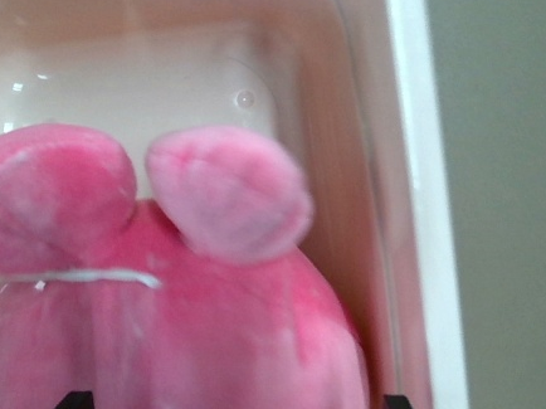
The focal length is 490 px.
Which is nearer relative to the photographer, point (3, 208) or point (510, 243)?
point (3, 208)

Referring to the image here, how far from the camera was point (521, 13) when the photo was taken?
0.295 m

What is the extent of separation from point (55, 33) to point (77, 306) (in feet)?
0.564

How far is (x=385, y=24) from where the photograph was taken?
0.523 ft

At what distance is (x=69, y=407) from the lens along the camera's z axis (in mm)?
134

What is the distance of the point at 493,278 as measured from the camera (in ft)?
0.989

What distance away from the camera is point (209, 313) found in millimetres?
190

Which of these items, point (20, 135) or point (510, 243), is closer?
point (20, 135)

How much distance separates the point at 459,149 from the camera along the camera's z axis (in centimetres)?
29.8

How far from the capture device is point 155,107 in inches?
11.45

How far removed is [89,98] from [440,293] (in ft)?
0.751

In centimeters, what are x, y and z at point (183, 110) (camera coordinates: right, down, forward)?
(-5.3, -5.5, 29.1)

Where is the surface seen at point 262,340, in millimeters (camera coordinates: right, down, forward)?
(-4, 53, 187)

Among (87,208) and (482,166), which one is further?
(482,166)

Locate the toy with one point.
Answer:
(160, 340)

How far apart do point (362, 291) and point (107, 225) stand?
0.128 m

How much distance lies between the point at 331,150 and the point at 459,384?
0.495 feet

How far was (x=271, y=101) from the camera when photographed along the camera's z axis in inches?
11.48

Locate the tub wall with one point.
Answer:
(412, 152)
